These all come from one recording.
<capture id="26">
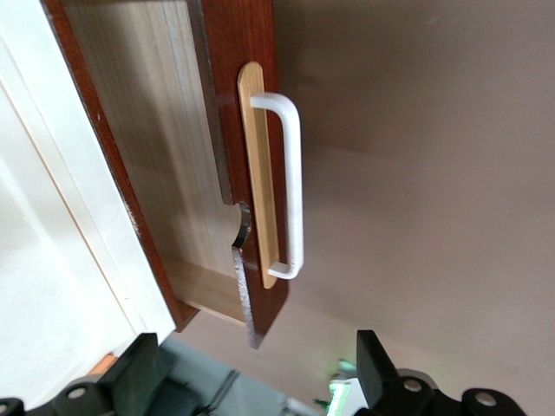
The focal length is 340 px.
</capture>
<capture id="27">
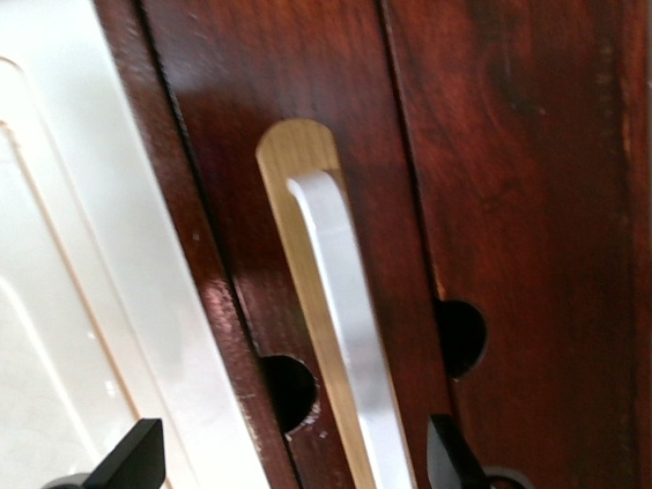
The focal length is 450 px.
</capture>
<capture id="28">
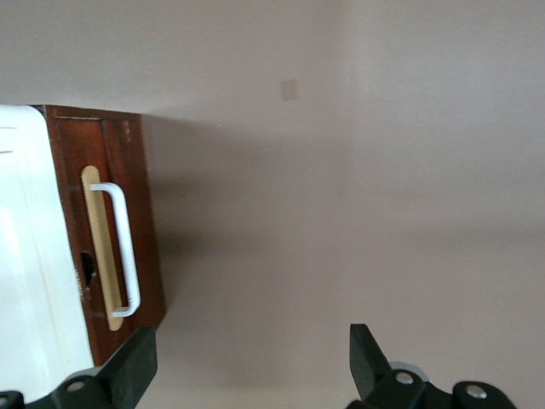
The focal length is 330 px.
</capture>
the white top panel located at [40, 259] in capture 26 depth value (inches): 9
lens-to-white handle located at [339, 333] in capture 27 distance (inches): 6
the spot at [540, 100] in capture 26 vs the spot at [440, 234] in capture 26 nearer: spot at [540, 100] in capture 26
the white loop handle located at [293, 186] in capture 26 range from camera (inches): 10
